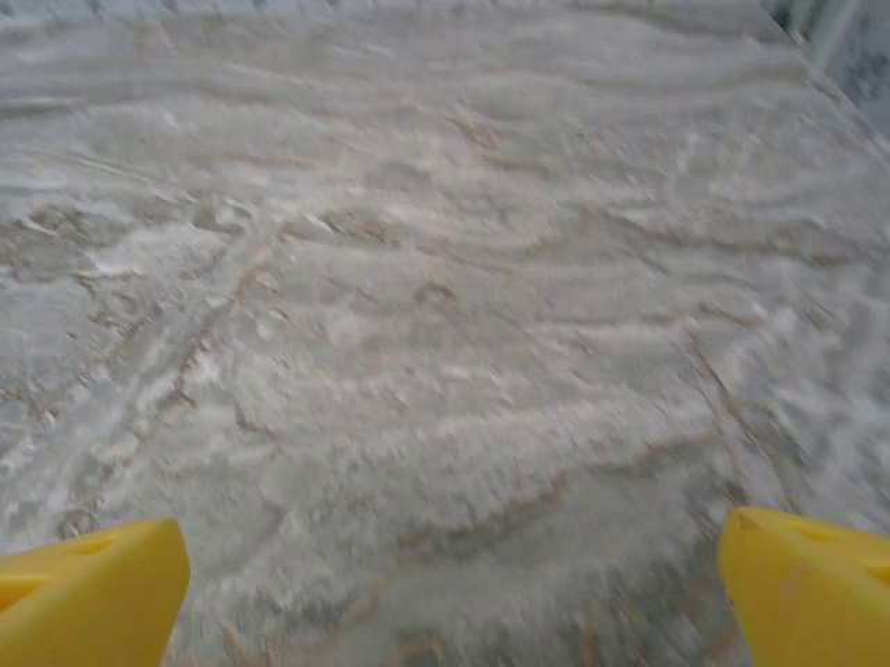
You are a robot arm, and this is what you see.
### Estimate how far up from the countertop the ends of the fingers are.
6.3cm

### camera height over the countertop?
15.9cm

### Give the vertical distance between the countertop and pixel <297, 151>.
0.0cm

